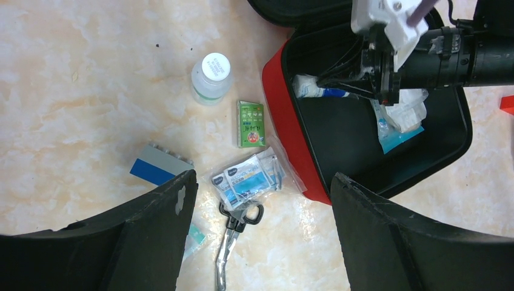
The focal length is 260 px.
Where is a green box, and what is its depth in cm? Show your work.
Location: (250, 110)
Opposite edges: (250, 102), (252, 147)
Apparent size = sqrt((252 - 250)**2 + (147 - 102)**2) = 45 px
Actual size ~ 5.9 cm
Depth = focal length * actual size / apparent size = 260 * 5.9 / 45 = 34.1 cm
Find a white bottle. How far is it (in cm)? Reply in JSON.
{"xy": [211, 74], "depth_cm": 26.0}
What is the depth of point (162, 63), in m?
0.341
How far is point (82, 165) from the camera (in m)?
0.313
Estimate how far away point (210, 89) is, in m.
0.282
